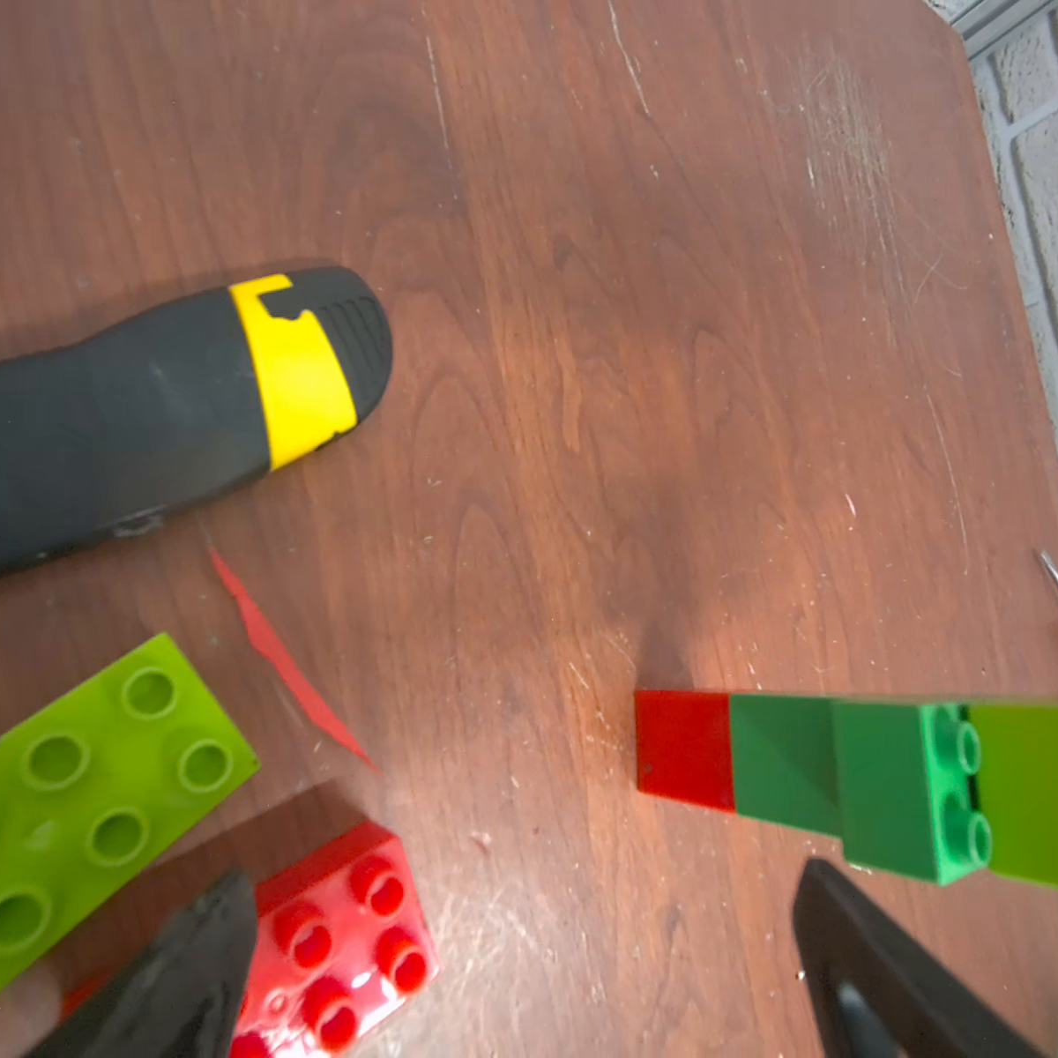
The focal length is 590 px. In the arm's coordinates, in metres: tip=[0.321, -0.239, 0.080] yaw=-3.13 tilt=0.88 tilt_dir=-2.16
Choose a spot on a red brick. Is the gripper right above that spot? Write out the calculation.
Red brick: pixel (338, 926)
Where the gripper would land: (382, 812)
Gap right in the picture ~ -0.015 m
Gap up in the picture ~ -0.017 m
Picture right, in the arm's axes = (cos(yaw), sin(yaw)) = (cos(-3.13), sin(-3.13)) = (-1.000, -0.012)
Picture up, in the arm's axes = (-sin(yaw), cos(yaw)) = (0.012, -1.000)
Move = gap right * picture right + gap up * picture up = -0.015 * (-1.000, -0.012) + (-0.017) * (0.012, -1.000) = (0.015, 0.017) m
Goal = tip + move = (0.321, -0.239) + (0.015, 0.017) = (0.336, -0.222) m
Distance to move = sqrt(0.015**2 + 0.017**2) = 0.023 m
Lined up (within 0.02 m)? 0.023 >= 0.02, so no
